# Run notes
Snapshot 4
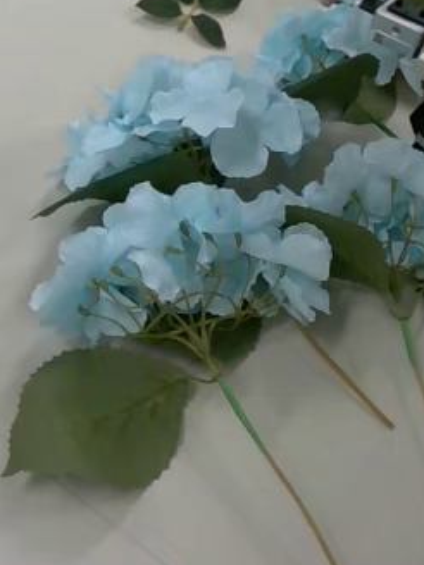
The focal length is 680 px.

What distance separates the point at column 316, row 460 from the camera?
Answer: about 40.5 centimetres
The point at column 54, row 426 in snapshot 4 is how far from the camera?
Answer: about 36.1 centimetres
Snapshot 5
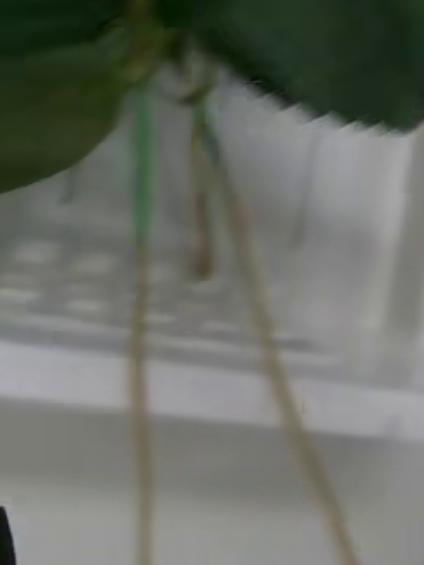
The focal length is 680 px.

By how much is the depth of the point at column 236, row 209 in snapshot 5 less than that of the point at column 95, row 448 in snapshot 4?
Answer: 5.2 centimetres
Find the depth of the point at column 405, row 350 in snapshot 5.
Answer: about 34.6 centimetres
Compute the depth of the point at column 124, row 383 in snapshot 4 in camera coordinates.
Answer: about 40.0 centimetres
